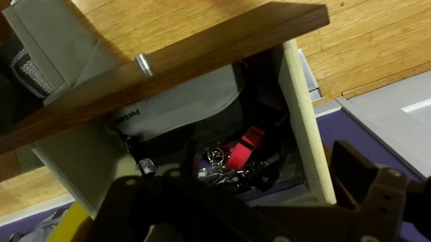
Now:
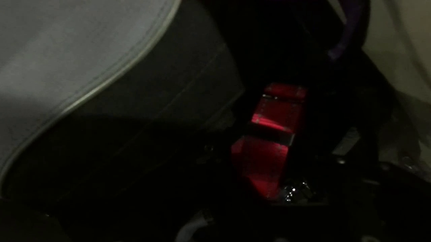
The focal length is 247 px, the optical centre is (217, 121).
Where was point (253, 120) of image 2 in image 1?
[242, 138]
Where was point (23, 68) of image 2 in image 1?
[186, 108]
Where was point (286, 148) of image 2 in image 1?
[251, 151]
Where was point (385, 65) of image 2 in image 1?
[294, 132]
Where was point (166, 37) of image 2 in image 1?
[226, 108]
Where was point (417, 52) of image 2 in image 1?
[297, 134]
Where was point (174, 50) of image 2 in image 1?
[227, 112]
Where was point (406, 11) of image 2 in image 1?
[295, 123]
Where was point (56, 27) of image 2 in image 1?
[200, 100]
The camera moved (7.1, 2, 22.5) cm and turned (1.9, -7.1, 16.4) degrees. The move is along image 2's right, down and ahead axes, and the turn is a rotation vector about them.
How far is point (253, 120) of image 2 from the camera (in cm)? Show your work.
Same point in image 1: (242, 138)
Lens distortion: small
Without the rotation = (242, 138) rotated by (-1.9, 7.1, -16.4) degrees = (278, 134)
Shift in x = 278 − 253 = 25 px
Pixels from centre = 278 − 217 = 61 px
Depth = (focal length × move right − pixels from centre × move ahead) ÷ shift = (247 × 7.1 − 61 × 22.5) ÷ 25 = (1753.7 − 1372.5) ÷ 25 = 381.2 ÷ 25 = 15.2 cm
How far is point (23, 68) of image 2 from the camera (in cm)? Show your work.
Same point in image 1: (186, 108)
Lens distortion: small
Without the rotation = (186, 108) rotated by (-1.9, 7.1, -16.4) degrees = (215, 121)
Shift in x = 215 − 23 = 192 px
Pixels from centre = 215 − 217 = -2 px
Depth = (focal length × move right − pixels from centre × move ahead) ÷ shift = (247 × 7.1 − (-2) × 22.5) ÷ 192 = (1753.7 − (-45)) ÷ 192 = 1798.7 ÷ 192 = 9.4 cm
